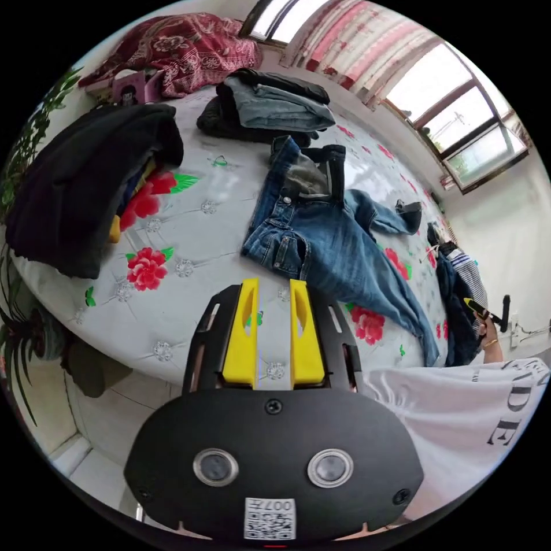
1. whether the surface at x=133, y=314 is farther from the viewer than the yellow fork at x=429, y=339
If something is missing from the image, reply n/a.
n/a
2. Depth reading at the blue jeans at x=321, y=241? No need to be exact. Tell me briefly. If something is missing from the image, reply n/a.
Looks like 40 centimetres.
